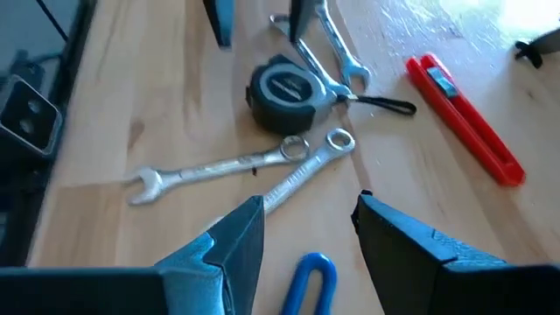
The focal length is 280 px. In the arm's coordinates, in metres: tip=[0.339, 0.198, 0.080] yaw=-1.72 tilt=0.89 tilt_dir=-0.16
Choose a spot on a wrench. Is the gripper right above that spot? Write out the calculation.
Wrench: at (290, 152)
Going straight down, the gripper lands at: (299, 256)
Error right in the picture ≈ -0.006 m
Error up in the picture ≈ 0.081 m
Picture right, in the arm's axes = (cos(yaw), sin(yaw)) = (cos(-1.72), sin(-1.72)) = (-0.149, -0.989)
Picture up, in the arm's axes = (-sin(yaw), cos(yaw)) = (0.989, -0.149)
Move = error right × picture right + error up × picture up = -0.006 × (-0.149, -0.989) + 0.081 × (0.989, -0.149) = (0.081, -0.006) m
New position = tip + move = (0.339, 0.198) + (0.081, -0.006) = (0.420, 0.192) m
Distance to move = √(0.081² + (-0.006)²) = 0.081 m
Lined up (within 0.02 m)? 0.081 ≥ 0.02, so no
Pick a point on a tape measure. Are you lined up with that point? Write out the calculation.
Tape measure: at (290, 100)
Going straight down, the gripper lands at: (299, 256)
Error right in the picture ≈ -0.006 m
Error up in the picture ≈ 0.109 m
Picture right, in the arm's axes = (cos(yaw), sin(yaw)) = (cos(-1.72), sin(-1.72)) = (-0.149, -0.989)
Picture up, in the arm's axes = (-sin(yaw), cos(yaw)) = (0.989, -0.149)
Move = error right × picture right + error up × picture up = -0.006 × (-0.149, -0.989) + 0.109 × (0.989, -0.149) = (0.109, -0.010) m
New position = tip + move = (0.339, 0.198) + (0.109, -0.010) = (0.448, 0.188) m
Distance to move = √(0.109² + (-0.010)²) = 0.109 m
Lined up (within 0.02 m)? 0.109 ≥ 0.02, so no
